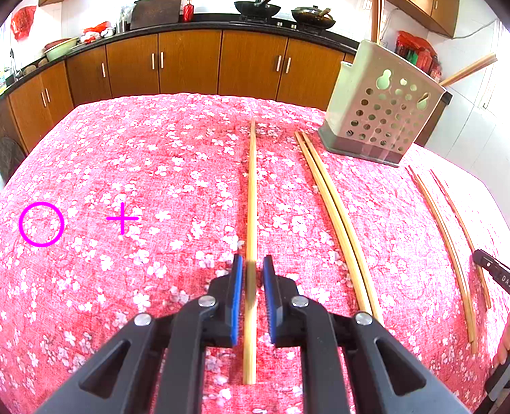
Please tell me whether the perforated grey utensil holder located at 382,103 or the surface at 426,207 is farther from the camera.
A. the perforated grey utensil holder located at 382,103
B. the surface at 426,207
B. the surface at 426,207
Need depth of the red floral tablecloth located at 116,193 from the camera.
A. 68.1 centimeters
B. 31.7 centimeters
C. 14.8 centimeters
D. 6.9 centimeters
C. 14.8 centimeters
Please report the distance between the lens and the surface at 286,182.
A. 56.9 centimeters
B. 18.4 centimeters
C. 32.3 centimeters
B. 18.4 centimeters
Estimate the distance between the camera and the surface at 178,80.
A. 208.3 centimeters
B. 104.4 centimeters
B. 104.4 centimeters
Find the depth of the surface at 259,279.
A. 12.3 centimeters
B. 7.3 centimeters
A. 12.3 centimeters
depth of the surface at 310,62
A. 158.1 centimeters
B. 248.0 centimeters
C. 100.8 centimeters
C. 100.8 centimeters
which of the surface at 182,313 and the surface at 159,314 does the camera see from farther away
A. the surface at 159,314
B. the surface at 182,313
A. the surface at 159,314
